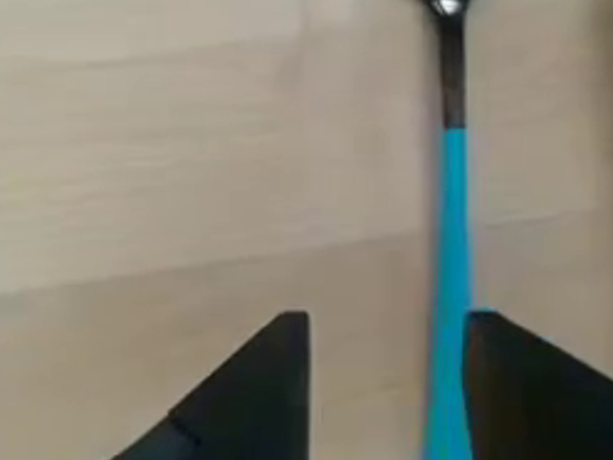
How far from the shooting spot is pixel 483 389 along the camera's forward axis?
0.10m

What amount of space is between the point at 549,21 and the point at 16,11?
0.402ft

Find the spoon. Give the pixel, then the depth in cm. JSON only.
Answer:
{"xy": [453, 144], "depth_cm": 18.2}

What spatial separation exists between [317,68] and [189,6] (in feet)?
0.11

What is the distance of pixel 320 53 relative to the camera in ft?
0.60

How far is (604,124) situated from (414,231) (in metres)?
0.05

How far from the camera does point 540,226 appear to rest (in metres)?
0.19

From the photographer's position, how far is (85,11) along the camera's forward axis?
0.589ft

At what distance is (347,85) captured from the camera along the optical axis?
0.601 feet

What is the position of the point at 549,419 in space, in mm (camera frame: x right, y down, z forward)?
(23, 18, 76)

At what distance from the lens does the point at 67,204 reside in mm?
181

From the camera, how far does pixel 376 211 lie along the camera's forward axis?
185 millimetres

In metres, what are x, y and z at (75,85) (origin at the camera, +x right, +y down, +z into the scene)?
(-0.052, -0.033, 0.180)

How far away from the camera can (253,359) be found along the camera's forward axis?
0.09 metres

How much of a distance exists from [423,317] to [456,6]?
0.235 ft
